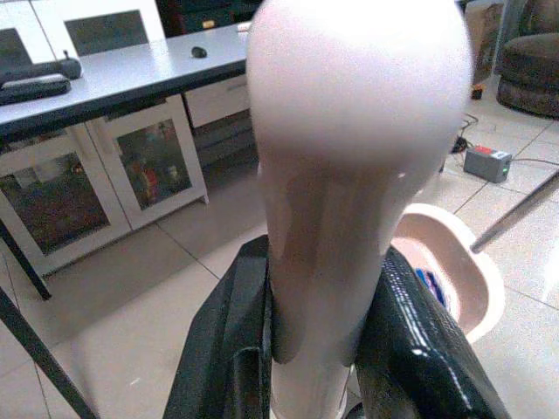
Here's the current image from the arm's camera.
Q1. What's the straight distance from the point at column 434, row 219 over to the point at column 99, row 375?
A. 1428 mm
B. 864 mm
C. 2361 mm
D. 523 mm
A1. B

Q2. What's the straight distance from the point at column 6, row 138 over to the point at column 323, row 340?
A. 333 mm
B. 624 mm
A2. B

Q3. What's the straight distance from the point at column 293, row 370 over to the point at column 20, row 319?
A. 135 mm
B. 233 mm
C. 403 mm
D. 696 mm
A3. D

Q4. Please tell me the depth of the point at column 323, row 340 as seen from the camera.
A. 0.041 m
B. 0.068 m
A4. B

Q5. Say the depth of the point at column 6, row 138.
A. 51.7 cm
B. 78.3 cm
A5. A

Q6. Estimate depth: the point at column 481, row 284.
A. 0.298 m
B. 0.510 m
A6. B

